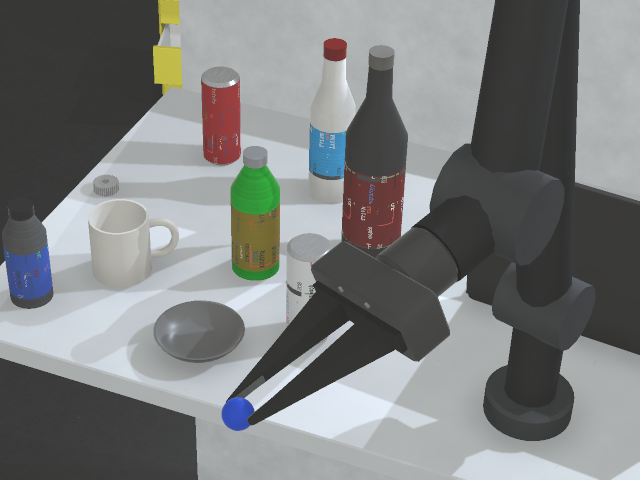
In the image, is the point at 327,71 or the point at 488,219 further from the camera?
the point at 327,71

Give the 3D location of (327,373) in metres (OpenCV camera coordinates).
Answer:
(0.006, 0.100, 1.053)

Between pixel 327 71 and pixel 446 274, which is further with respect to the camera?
pixel 327 71

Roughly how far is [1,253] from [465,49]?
1.666 meters

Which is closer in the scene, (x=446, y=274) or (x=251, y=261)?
(x=446, y=274)

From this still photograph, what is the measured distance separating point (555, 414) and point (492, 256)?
0.231 metres

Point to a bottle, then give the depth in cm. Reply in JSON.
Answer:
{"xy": [330, 126], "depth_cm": 183.3}

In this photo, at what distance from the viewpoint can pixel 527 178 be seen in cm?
111.2

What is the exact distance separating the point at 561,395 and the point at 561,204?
0.467m

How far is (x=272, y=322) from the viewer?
1.707 m

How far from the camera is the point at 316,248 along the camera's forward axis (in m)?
1.606

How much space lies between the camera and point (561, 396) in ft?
5.128

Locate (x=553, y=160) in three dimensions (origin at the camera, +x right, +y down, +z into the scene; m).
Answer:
(0.217, -0.074, 1.303)

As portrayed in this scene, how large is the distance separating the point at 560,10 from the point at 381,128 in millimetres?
562

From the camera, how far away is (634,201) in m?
1.533

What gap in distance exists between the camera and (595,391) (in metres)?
1.622

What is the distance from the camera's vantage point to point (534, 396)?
5.045ft

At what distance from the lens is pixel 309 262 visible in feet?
5.228
